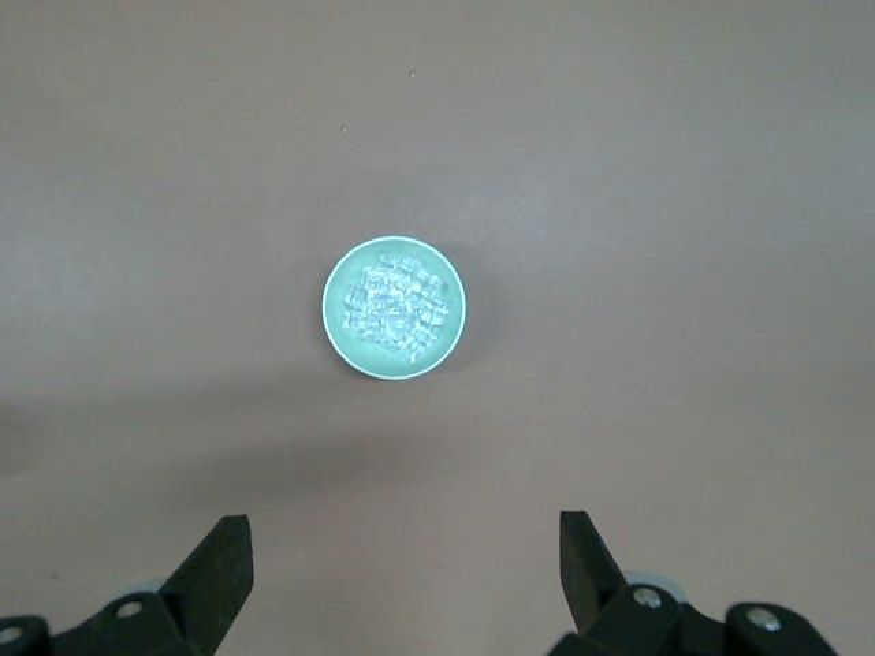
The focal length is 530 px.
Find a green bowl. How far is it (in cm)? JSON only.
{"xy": [365, 356], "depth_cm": 52.1}
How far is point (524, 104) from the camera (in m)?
0.536
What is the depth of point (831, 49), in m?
0.544
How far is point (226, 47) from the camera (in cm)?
51.7
